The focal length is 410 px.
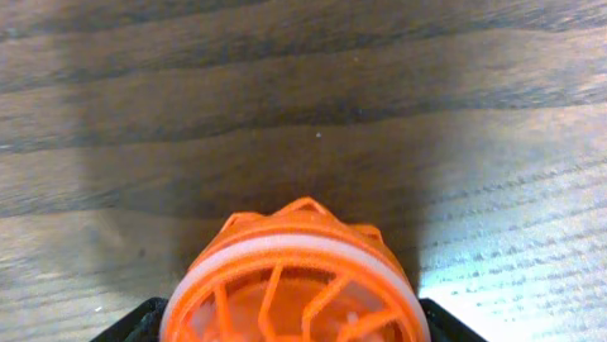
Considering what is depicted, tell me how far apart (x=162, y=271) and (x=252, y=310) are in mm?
34

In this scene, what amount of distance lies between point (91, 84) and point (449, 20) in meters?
0.07

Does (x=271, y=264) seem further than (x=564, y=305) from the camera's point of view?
No

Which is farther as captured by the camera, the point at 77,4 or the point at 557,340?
the point at 557,340

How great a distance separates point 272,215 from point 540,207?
2.30 inches

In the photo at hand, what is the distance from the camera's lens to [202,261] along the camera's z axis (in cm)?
7.6

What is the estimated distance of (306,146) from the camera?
0.09 metres

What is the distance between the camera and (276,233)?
7.5cm

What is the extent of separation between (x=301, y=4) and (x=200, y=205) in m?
0.05

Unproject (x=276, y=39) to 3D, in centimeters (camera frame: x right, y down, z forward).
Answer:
(-0.5, -2.6, 8.1)

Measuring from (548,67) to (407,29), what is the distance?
1.14 inches

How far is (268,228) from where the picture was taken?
77 millimetres

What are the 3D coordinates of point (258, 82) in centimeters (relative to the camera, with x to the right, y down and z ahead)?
(-0.9, -1.8, 8.4)

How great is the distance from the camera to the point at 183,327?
74 millimetres

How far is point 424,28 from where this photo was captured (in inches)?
3.17

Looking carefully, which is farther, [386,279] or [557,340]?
[557,340]

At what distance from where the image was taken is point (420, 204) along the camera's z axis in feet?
0.30

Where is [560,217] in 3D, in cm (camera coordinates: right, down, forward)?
(5.6, 1.0, 9.2)

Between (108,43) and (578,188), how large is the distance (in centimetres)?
10.3

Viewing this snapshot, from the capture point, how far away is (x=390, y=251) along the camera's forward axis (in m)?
0.09

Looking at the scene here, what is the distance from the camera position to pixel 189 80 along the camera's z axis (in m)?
0.08
